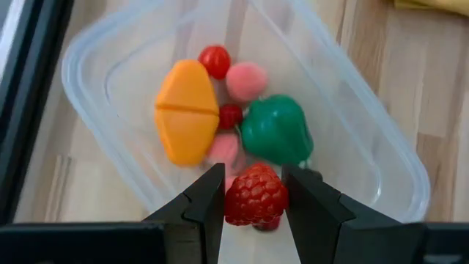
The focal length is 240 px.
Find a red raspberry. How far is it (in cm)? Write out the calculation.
Location: (256, 197)
Edge pixels: (253, 165), (257, 223)
Size in pixels = √((257 - 253)² + (223 - 165)²) = 58 px
Real size ≈ 2.4 cm
Depth = focal length · real size / size in pixels = 240 · 2.4 / 58 = 9.9 cm
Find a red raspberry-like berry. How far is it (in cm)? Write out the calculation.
Location: (230, 114)
Edge pixels: (230, 104), (230, 128)
Size in pixels = 128 - 104 = 24 px
Real size ≈ 1.9 cm
Depth = focal length · real size / size in pixels = 240 · 1.9 / 24 = 19.0 cm
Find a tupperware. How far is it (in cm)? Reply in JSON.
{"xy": [122, 54], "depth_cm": 19.8}
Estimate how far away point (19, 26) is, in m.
0.180
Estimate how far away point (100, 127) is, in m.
0.191
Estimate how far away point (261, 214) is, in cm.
9.3
